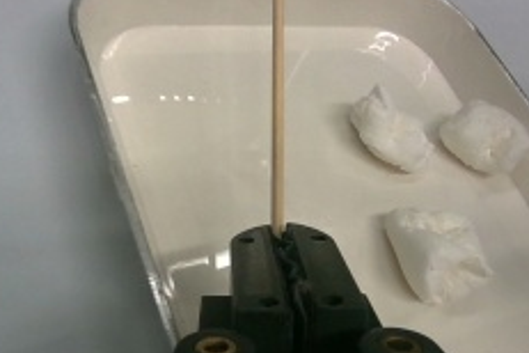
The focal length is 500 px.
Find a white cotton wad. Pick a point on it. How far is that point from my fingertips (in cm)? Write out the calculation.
Where the fingertips would meet: pixel (273, 285), depth ≈ 11.4 cm
White cotton wad: pixel (431, 237), depth ≈ 14.0 cm
Forward = object depth - fingertip depth = 14.0 - 11.4 = 2.6 cm
Right of the fingertips ≈ 4.7 cm
Down from the fingertips ≈ -1.2 cm
Distance = √(forward² + right² + down²) = √(2.6² + 4.7² + (-1.2)²) = 5.5 cm
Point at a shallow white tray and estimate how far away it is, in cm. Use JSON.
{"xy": [172, 33], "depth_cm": 16.4}
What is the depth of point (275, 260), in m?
0.094
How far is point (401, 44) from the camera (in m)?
0.198
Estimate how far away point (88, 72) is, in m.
0.125
